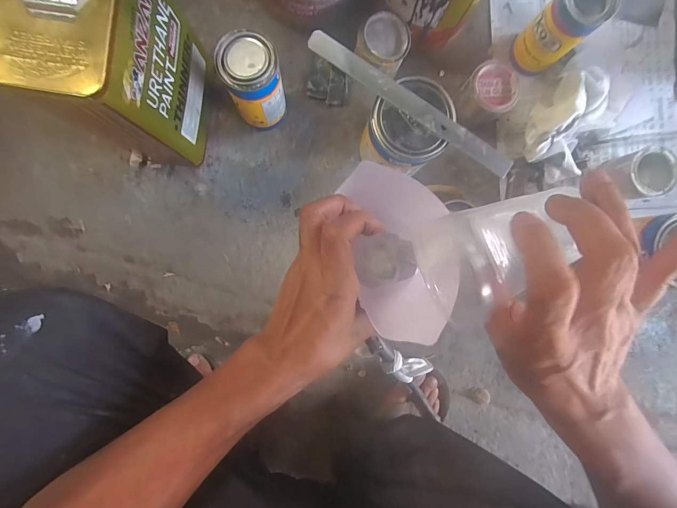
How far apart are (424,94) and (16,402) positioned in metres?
0.470

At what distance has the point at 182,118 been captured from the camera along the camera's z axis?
1.399 ft

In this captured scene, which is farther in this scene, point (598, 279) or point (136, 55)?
point (136, 55)

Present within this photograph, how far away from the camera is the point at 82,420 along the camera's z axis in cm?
23.5

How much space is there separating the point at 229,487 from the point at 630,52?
85.1 centimetres

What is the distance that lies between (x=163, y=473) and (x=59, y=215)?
0.492 metres

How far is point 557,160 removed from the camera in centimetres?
52.2

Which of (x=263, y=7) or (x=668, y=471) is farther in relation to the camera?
(x=263, y=7)

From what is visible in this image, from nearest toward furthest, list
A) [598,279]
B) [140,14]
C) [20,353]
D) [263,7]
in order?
[598,279] < [20,353] < [140,14] < [263,7]

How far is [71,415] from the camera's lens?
0.230 meters

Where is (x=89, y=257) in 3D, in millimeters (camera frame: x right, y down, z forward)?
(-405, 6, 541)

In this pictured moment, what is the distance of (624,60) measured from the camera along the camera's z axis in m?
0.564

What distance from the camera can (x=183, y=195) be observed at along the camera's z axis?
53.0 cm

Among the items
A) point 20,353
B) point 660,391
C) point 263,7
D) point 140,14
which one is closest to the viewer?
point 20,353

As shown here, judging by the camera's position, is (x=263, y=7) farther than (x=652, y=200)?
No

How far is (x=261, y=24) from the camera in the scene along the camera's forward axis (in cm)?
52.5

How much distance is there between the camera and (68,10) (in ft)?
0.907

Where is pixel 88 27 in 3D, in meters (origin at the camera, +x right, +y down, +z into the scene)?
(-0.210, -0.191, 0.280)

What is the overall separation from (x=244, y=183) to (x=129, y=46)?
0.244 m

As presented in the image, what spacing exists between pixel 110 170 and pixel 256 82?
30.1 centimetres

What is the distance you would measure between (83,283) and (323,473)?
1.702ft

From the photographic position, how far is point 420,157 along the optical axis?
0.419 m

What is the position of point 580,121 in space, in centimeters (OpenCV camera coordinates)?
(37.2, -20.4, 51.2)
